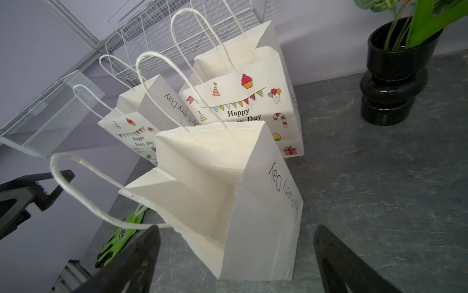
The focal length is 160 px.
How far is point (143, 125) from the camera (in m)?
0.437
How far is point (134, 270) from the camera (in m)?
0.079
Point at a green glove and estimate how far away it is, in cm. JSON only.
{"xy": [122, 234], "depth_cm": 55.4}
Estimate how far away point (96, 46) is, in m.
0.700
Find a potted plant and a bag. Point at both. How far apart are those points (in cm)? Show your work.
Potted plant: pixel (392, 76), depth ≈ 29.9 cm
Bag: pixel (252, 220), depth ≈ 17.2 cm
Gap across the image ≈ 32.8 cm
Depth gap = 29.9 - 17.2 = 12.7 cm
Total distance = sqrt(gap across the image^2 + depth gap^2) = sqrt(32.8^2 + 12.7^2) = 35.2 cm
